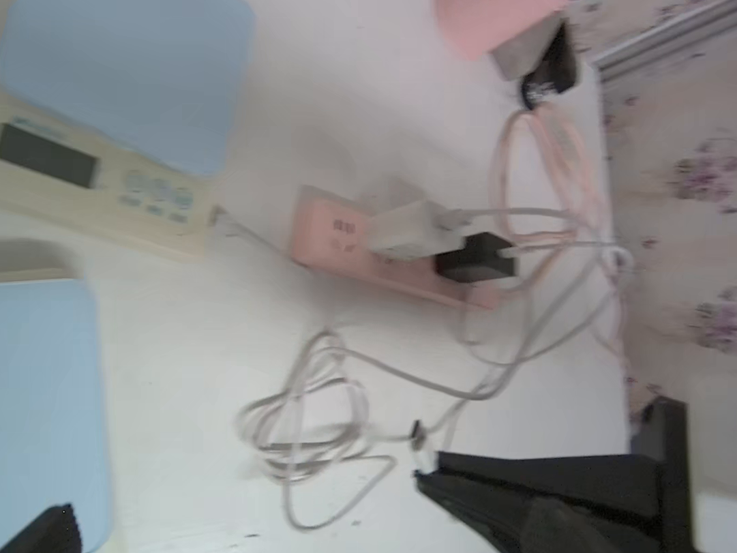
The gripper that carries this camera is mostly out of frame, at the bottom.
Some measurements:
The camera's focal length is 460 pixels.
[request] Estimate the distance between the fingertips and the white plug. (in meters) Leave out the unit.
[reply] 0.245
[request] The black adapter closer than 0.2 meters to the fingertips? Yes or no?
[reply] no
